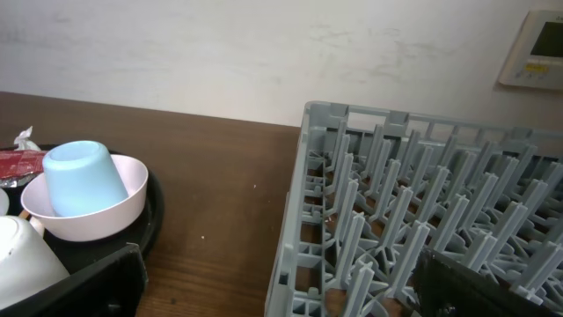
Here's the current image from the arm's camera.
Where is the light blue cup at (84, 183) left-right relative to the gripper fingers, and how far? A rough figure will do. 8 inches left.
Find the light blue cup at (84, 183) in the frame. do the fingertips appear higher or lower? Lower.
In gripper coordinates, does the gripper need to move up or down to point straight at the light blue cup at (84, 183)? Down.
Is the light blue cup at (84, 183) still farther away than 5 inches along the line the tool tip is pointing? Yep.
